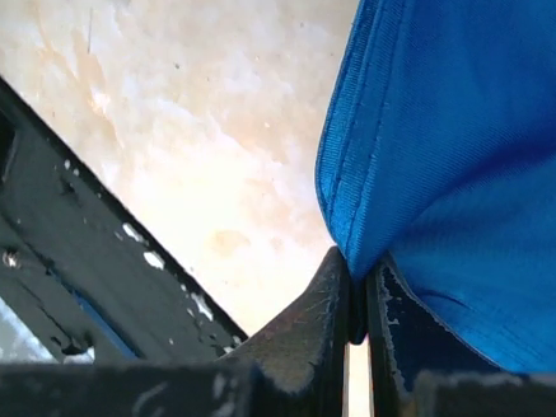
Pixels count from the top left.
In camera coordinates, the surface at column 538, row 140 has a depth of 15.0 cm.
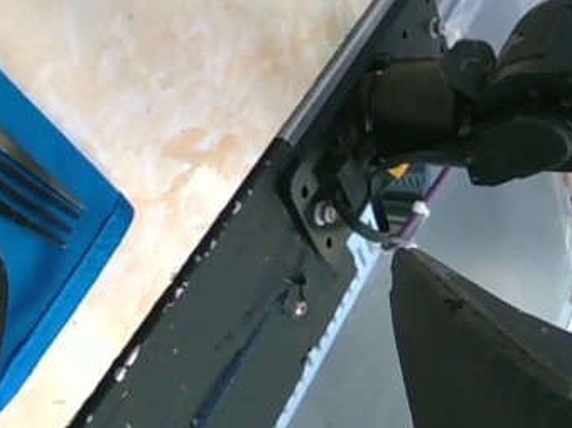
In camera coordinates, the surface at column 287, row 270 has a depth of 39.7 cm.
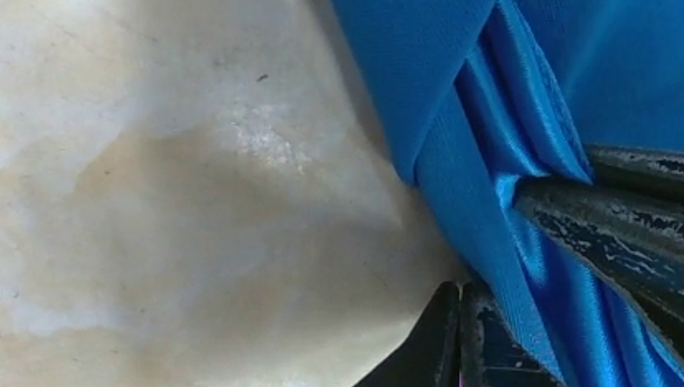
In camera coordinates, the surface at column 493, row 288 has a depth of 13.8 cm.
